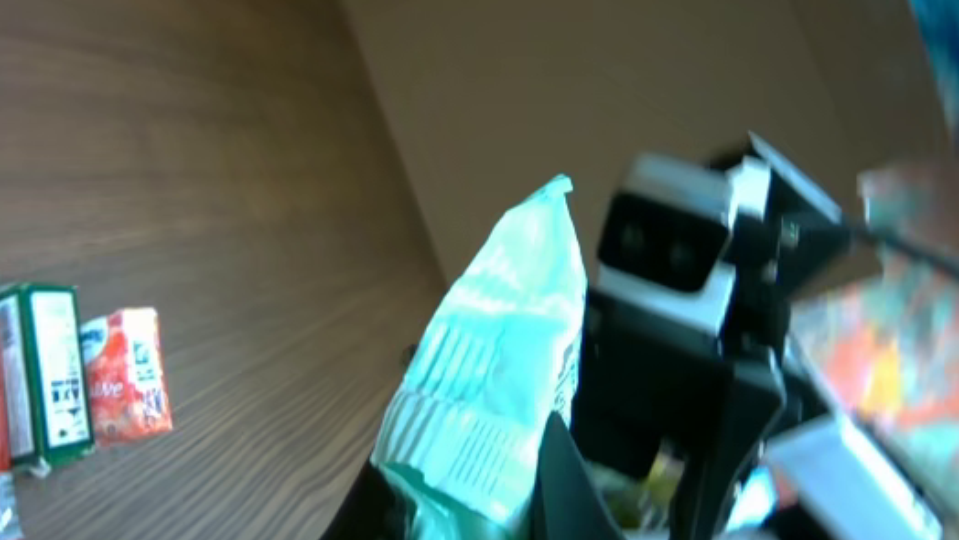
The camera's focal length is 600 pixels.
Q: Estimate the physical length of the green packet at (50, 427) from the picture. I need it in centimetres. No need to be exact.
A: 10
